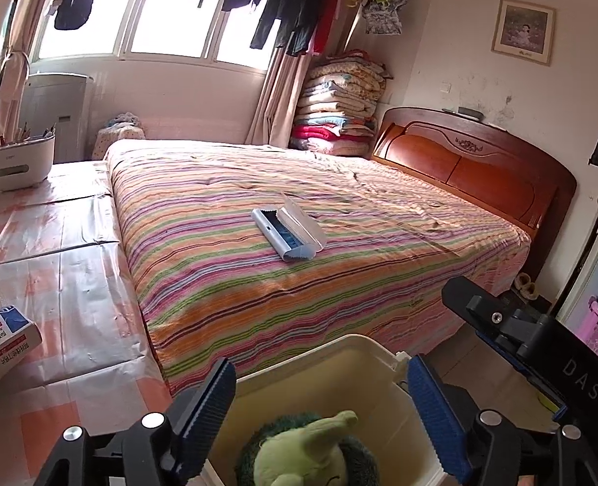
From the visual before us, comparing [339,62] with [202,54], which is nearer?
[202,54]

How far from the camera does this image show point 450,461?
6.2 centimetres

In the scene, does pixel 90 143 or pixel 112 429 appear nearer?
pixel 112 429

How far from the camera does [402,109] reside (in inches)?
91.87

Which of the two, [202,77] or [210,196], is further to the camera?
[202,77]

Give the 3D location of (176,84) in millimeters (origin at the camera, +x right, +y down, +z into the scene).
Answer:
(-1083, -1418, 2228)

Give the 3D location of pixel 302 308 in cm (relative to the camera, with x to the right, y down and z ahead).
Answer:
(0.5, 8.4, 38.3)

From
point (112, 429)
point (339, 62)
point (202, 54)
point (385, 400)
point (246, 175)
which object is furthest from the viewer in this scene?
point (339, 62)

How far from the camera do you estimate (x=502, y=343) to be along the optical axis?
0.10 meters

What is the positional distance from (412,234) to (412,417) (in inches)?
20.67

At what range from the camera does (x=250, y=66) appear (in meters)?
2.53

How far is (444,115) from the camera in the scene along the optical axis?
6.660ft

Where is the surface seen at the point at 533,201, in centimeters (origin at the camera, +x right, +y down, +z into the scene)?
(147.6, -32.3, 149.2)

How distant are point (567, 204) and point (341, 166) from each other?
4.911 feet

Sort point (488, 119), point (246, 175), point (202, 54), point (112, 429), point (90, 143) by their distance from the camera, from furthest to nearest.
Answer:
1. point (202, 54)
2. point (90, 143)
3. point (488, 119)
4. point (246, 175)
5. point (112, 429)

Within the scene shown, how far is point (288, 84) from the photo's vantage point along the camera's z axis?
8.534 feet

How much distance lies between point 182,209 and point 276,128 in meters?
2.41

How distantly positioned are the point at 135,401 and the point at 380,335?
1.556 feet

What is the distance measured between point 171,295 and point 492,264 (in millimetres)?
1066

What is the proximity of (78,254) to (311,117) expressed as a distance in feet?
8.61

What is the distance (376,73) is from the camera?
2.42m

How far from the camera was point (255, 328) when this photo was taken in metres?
0.34

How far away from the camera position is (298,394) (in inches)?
10.21
